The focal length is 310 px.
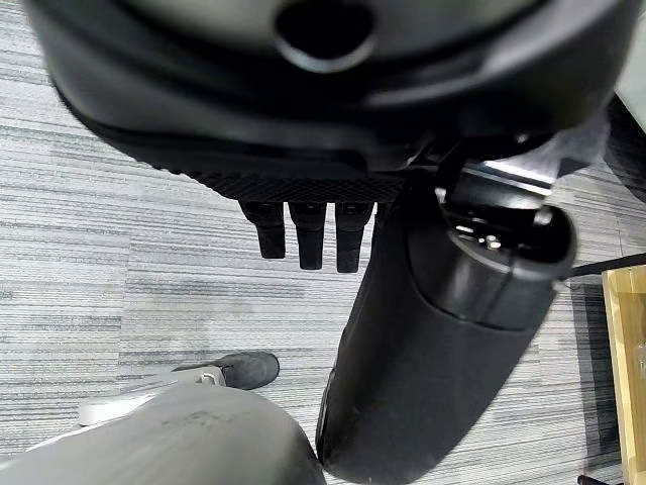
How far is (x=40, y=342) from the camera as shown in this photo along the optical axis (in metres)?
0.46

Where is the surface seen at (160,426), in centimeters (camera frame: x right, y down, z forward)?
(-6.0, 5.9, 10.5)

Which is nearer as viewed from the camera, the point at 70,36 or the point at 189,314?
the point at 70,36

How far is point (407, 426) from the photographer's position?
71mm

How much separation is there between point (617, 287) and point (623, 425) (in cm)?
31.6

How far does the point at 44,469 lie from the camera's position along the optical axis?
0.08 m

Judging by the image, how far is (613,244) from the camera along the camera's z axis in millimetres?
902

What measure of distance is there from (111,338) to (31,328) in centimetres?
11.0

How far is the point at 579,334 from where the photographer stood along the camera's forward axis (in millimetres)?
808

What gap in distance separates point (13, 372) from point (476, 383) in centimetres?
65.3

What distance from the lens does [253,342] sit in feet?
1.76

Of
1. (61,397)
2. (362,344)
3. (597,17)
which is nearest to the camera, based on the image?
(597,17)

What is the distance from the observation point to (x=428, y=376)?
0.204 feet

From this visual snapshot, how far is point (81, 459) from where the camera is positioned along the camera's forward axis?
71 mm

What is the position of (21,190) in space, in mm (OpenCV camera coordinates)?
(-496, -99, 477)

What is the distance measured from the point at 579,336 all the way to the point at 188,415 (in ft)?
3.26

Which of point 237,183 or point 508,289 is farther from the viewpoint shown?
point 237,183

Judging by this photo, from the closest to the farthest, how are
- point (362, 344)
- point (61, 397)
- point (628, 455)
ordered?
point (362, 344), point (61, 397), point (628, 455)

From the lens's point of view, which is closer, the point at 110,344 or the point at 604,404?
the point at 110,344

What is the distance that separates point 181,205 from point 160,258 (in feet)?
0.32

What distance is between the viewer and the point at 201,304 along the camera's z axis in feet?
1.72

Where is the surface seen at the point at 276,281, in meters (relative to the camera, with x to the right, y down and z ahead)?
(-0.113, 0.051, 0.562)
